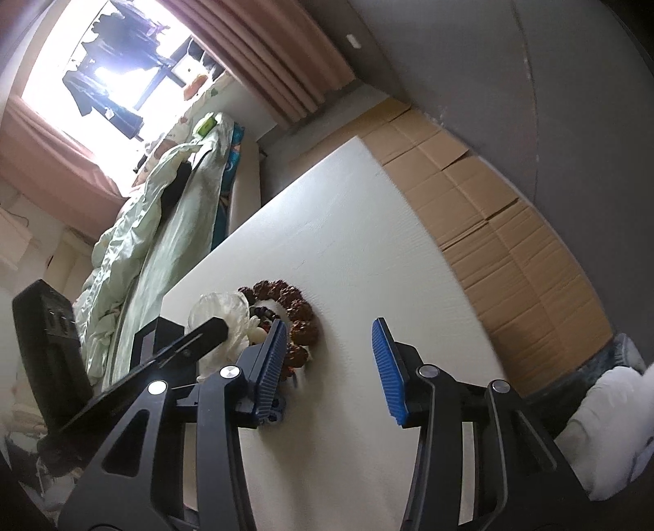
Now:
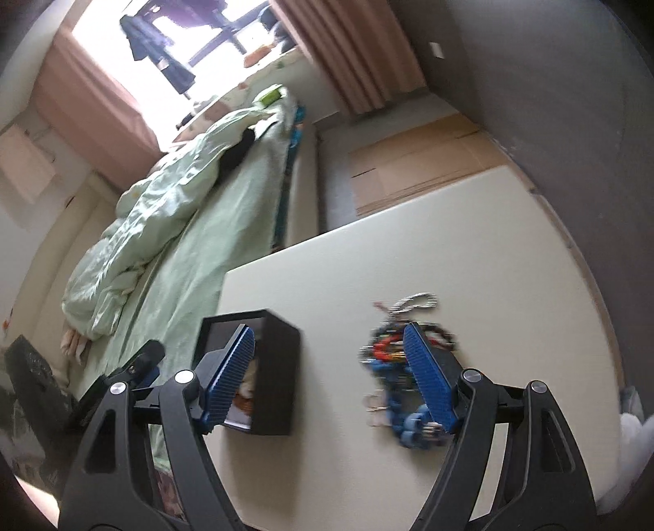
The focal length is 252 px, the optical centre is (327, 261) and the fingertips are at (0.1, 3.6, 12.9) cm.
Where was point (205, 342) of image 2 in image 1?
[139, 354]
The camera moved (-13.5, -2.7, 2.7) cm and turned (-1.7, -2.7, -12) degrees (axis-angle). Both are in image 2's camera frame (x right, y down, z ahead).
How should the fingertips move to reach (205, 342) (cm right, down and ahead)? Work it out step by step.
Same point in image 1: (139, 354)
Lens distortion: too large to triangulate
Depth by eye ≈ 25.3 cm
Right of the camera ≈ -13.9 cm
Down from the camera ≈ 9.2 cm
From the fingertips = (right, down, depth) − fingertips = (-13.9, 9.2, 25.3) − (0.1, 3.6, 12.9) = (-14.0, 5.6, 12.4) cm
Is that point where the fingertips would close? no
